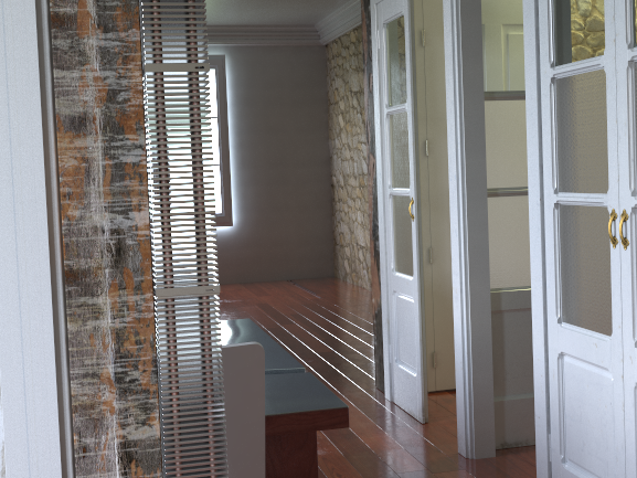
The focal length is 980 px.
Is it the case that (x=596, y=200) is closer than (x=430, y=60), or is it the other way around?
(x=596, y=200)

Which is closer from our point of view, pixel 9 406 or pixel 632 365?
pixel 9 406

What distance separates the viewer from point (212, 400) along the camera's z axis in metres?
1.78

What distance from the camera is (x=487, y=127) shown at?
433 centimetres

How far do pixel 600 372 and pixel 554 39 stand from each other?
1.13m

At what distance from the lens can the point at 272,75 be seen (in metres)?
11.6

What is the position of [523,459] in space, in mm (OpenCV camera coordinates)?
(896, 963, 4254)

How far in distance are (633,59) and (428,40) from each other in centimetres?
270

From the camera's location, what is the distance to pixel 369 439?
4.68 metres

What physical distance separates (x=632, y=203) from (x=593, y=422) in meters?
0.78

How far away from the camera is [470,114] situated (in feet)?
13.8

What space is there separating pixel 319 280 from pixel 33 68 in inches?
386

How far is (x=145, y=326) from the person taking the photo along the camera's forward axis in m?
1.77

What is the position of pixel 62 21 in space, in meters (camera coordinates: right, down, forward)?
(-0.44, -0.38, 1.71)

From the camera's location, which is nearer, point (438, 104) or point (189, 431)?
point (189, 431)

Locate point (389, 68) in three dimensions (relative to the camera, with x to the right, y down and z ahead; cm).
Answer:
(38, -90, 517)

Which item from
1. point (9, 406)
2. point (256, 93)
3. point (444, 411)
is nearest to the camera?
point (9, 406)

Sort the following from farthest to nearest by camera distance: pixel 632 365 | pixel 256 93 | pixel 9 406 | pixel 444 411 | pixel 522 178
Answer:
pixel 256 93 → pixel 444 411 → pixel 522 178 → pixel 632 365 → pixel 9 406

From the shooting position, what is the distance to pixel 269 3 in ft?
32.5

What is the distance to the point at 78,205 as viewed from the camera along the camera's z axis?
68.3 inches

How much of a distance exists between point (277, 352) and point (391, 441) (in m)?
1.40

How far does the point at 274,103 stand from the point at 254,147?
1.89ft

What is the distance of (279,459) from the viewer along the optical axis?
3051 millimetres
